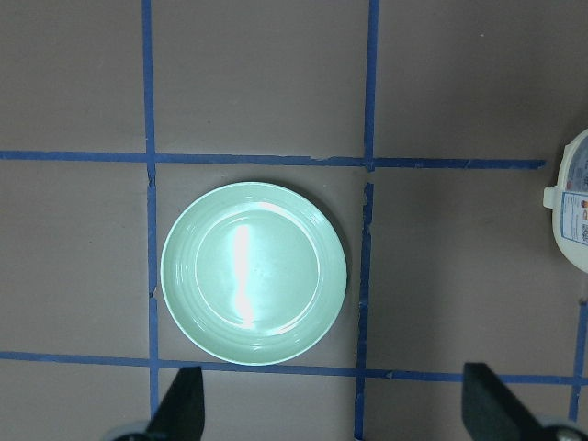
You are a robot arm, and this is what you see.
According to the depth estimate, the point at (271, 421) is 0.504 metres from the camera.
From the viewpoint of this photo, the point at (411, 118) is 0.453 metres away.
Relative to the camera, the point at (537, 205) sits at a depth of 0.457 metres.
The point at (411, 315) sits 0.480 metres from the camera.
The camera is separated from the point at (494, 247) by 0.466 metres.
